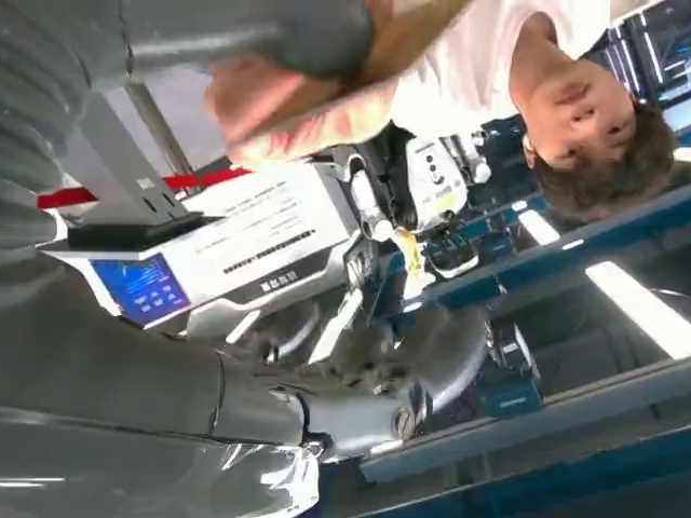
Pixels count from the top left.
distance camera the spot at pixel (649, 400)
Give it in metres. Reply in plain English. The camera is 2.03 m from the spot at pixel (649, 400).
quick check: the spot at pixel (430, 231) or the spot at pixel (534, 274) closer to cam? Reply in plain English. The nearer one is the spot at pixel (430, 231).
Camera-to-spot at pixel (452, 495) range? Give it in metres. Reply in plain English. Roughly 2.16 m from the viewpoint.
Checking: how far is the spot at pixel (557, 494) from my camera right now? Give it in metres. Reply in plain English. Close to 1.98 m.
Please report the distance between the lens and the spot at pixel (673, 363). Give it in metres. Reply in plain English. Close to 2.01 m.
What's the distance from my viewpoint to the spot at pixel (677, 384)? Give it in metres. Reply in plain English. I'd say 1.98 m.
